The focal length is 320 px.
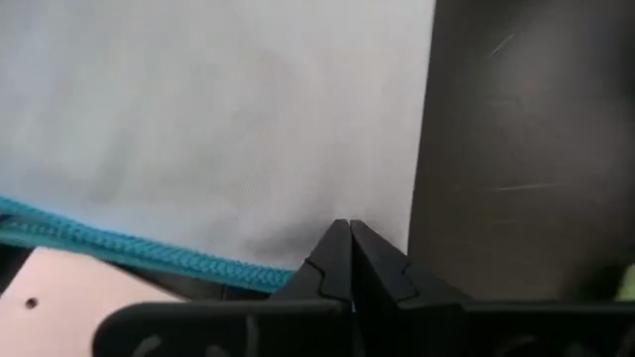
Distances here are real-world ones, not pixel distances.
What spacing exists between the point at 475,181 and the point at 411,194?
0.029 meters

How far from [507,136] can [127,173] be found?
0.147 metres

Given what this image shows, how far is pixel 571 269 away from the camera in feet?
0.422

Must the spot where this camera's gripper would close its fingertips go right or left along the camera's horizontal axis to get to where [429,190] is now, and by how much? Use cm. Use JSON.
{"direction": "right", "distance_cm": 3.2}

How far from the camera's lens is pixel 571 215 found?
134mm

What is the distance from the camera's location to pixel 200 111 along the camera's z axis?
11.1cm

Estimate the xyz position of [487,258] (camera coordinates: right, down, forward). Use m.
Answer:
(0.064, 0.029, 0.122)

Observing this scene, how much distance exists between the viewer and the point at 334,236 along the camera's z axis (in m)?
0.091

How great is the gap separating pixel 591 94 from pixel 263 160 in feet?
0.523

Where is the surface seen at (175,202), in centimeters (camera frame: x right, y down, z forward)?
(-4.7, 0.7, 10.4)

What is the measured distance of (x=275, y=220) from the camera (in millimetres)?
109

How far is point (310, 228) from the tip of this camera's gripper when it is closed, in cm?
1.4

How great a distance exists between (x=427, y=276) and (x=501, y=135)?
9.6 centimetres

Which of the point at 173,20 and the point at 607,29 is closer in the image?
the point at 173,20

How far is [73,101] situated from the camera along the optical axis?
0.335ft

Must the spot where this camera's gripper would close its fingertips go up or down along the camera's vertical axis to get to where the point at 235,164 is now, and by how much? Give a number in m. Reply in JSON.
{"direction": "up", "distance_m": 0.025}

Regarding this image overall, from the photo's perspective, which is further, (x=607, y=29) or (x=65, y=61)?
(x=607, y=29)

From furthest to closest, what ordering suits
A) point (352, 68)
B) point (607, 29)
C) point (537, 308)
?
point (607, 29), point (352, 68), point (537, 308)

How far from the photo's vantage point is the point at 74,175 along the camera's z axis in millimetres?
98

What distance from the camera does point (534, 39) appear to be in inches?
6.01

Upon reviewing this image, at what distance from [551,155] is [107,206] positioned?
0.174 meters

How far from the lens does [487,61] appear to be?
14.4 cm

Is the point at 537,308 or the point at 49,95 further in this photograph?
the point at 49,95

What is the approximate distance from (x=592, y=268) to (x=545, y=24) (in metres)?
0.116

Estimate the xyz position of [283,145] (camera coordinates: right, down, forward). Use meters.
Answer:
(-0.013, -0.013, 0.115)

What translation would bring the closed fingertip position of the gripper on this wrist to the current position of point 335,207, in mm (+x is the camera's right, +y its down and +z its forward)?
(-5, -10, 5)

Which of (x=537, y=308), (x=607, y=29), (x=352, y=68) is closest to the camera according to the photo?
(x=537, y=308)
